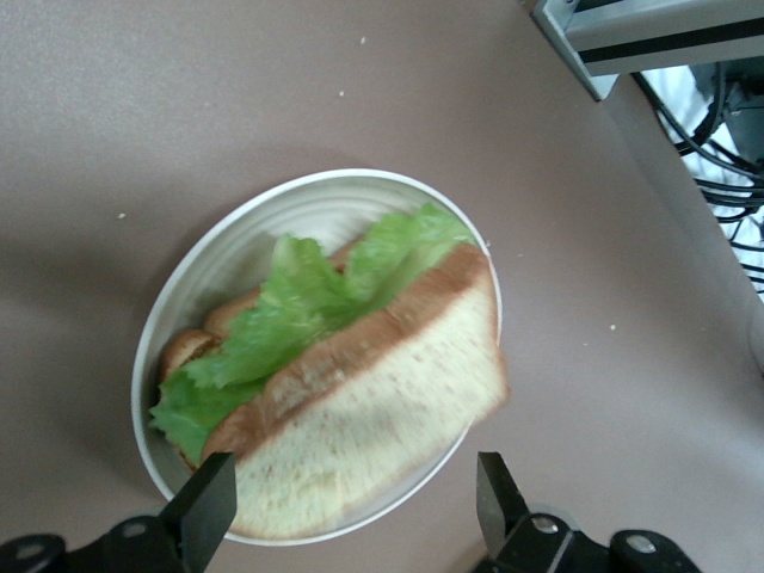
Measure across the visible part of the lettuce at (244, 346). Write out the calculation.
Actual span ≈ 14.5 cm
Endpoints: (152, 420), (408, 215)
Apparent span = √((408 − 152)² + (420 − 215)²) = 328 px
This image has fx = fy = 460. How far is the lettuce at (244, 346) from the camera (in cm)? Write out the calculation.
Distance from the camera = focal length × actual span / apparent span = 460 × 14.5 / 328 = 20.3 cm
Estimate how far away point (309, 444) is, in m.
0.18
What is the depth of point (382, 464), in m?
0.21
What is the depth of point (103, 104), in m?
0.17
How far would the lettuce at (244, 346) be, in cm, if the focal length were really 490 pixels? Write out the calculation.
Distance from the camera = focal length × actual span / apparent span = 490 × 14.5 / 328 = 21.7 cm
